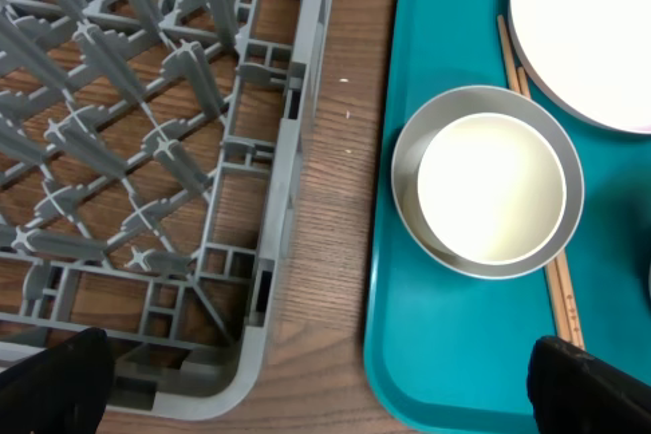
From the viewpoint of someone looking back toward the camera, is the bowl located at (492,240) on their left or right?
left
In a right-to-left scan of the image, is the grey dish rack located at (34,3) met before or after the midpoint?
after
